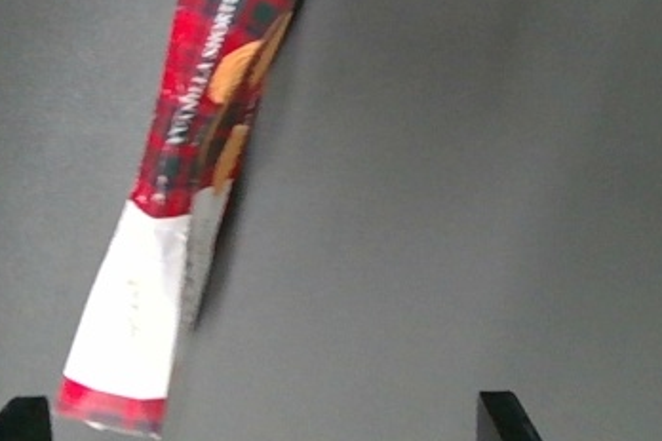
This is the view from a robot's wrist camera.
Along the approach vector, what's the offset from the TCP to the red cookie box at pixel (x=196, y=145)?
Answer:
10.3 cm
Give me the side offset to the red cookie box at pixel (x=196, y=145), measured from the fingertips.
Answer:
left 2.8 cm
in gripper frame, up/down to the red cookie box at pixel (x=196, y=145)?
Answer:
up 4.3 cm
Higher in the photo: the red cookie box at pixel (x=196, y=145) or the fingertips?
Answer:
the red cookie box at pixel (x=196, y=145)
